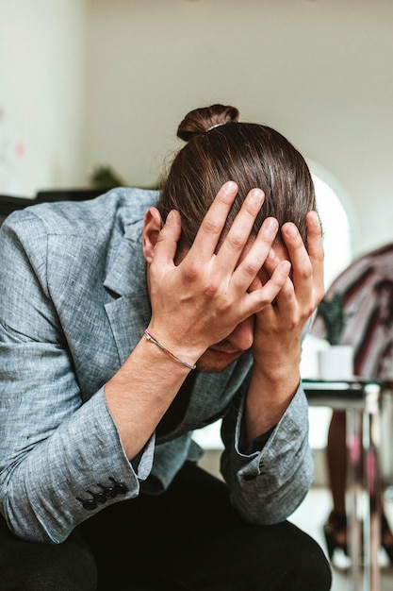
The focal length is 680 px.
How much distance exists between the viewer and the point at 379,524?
117 cm

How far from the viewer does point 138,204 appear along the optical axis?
0.83 meters

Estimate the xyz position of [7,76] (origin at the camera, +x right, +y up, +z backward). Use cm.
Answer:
(-52, 60, -189)

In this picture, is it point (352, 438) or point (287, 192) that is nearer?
point (287, 192)

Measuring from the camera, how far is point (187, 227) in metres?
0.66

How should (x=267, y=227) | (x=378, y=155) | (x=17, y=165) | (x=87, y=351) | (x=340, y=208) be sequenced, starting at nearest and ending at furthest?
(x=267, y=227), (x=87, y=351), (x=378, y=155), (x=17, y=165), (x=340, y=208)

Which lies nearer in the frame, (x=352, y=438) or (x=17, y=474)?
(x=17, y=474)

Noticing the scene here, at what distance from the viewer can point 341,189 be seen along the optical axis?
323 centimetres

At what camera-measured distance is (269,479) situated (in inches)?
29.1

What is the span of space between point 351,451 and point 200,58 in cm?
79

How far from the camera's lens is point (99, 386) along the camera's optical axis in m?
0.75

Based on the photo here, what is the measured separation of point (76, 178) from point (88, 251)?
237 centimetres

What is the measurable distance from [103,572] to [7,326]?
1.02 feet

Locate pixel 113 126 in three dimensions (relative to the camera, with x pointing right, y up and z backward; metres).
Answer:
(-0.30, 0.60, -2.44)

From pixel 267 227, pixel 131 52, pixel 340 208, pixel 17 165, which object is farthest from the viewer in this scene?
pixel 340 208

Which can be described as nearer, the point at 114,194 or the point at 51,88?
the point at 114,194

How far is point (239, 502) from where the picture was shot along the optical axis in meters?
0.76

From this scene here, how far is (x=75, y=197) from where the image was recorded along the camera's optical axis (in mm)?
1710

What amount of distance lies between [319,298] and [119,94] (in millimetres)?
602

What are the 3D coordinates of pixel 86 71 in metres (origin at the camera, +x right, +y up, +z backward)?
(-0.23, 0.47, -1.42)

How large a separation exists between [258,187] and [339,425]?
2.54 feet

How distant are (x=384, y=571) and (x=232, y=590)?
1.02 metres

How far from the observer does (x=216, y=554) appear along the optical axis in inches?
28.8
